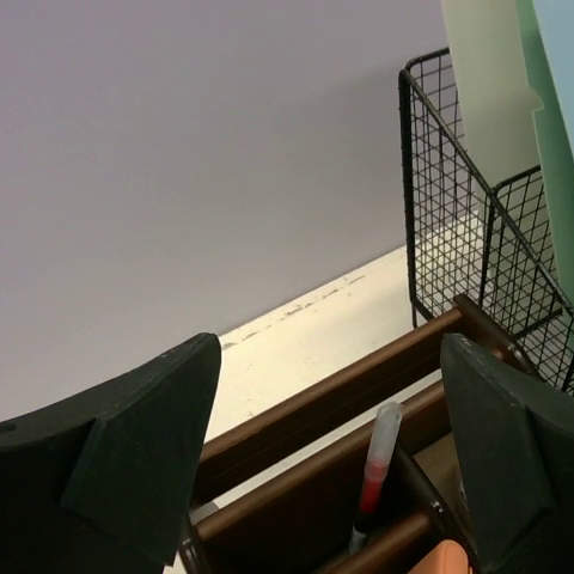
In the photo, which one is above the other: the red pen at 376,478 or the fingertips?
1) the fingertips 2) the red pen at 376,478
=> 1)
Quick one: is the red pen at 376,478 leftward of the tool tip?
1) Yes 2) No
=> 2)
